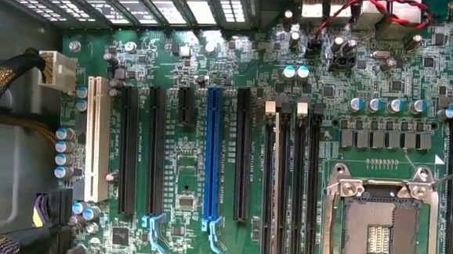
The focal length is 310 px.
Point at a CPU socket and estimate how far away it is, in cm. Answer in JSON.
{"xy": [381, 232], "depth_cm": 21.0}
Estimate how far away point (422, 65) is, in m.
0.209
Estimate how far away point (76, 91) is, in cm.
22.3
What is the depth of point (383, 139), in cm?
20.6
